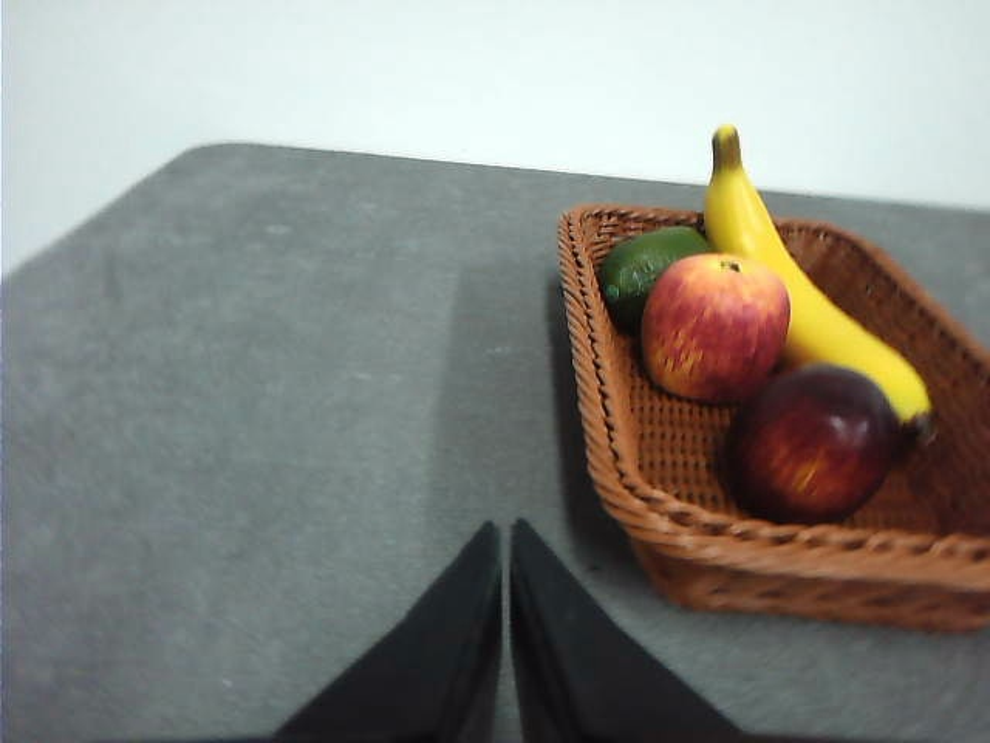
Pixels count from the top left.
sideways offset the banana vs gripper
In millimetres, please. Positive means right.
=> 157
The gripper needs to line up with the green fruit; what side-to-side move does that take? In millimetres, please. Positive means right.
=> 67
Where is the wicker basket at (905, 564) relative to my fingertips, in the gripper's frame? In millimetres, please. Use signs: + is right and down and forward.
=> 116, 55, 70
